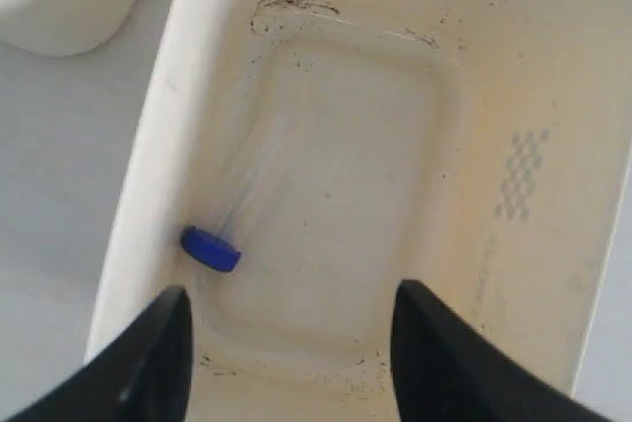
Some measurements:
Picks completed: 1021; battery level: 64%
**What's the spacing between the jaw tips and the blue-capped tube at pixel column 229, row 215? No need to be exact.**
226 mm.

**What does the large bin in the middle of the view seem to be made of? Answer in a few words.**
Off-white plastic

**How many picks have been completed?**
1021 picks have been completed.

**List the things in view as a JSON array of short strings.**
["cream-coloured bin", "clear tube with blue cap", "two dark gripper fingers", "grey surface", "part of a white object in the top left corner"]

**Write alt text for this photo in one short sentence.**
A clear tube with a blue cap lies in a scuffed cream-coloured bin, with two dark gripper fingers at the bottom edge.

